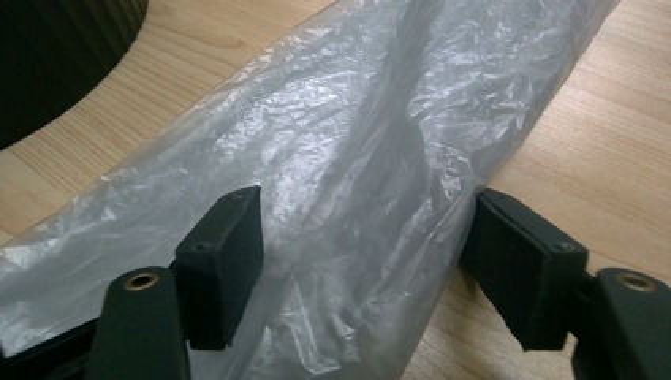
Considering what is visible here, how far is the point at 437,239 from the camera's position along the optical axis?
8.4cm

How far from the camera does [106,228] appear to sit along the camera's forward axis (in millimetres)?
92

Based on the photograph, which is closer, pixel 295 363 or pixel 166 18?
pixel 295 363

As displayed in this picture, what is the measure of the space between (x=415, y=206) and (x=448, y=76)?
0.045 meters

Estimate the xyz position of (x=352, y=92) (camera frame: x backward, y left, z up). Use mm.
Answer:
(-114, -6, 33)

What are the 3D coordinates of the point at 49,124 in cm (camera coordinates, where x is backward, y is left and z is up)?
(-13.4, 11.2, 2.6)

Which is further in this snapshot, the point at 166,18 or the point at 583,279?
the point at 166,18

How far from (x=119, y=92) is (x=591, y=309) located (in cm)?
17.1

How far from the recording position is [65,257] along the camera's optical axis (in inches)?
3.91

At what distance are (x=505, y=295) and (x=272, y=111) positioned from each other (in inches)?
3.19

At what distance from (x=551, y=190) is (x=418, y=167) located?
0.059 m

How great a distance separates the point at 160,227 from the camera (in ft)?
0.300

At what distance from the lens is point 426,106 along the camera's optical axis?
10.0 cm

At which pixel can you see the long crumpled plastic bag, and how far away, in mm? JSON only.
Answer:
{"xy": [356, 197], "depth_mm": 92}

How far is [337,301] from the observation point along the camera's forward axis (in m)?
0.079

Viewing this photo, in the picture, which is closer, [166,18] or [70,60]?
[70,60]

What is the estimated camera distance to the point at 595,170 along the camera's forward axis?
4.81 inches

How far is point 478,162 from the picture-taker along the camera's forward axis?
0.093m
